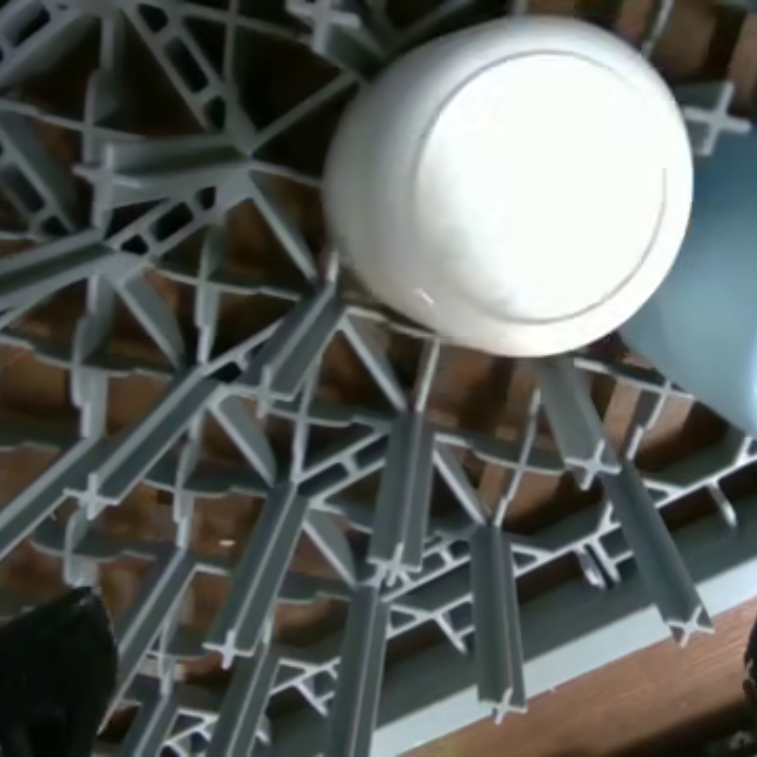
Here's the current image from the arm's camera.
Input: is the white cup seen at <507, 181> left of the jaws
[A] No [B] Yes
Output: A
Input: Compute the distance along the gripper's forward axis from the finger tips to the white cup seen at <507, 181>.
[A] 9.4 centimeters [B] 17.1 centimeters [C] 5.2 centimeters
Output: C
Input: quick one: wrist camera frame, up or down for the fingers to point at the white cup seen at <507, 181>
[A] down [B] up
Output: B
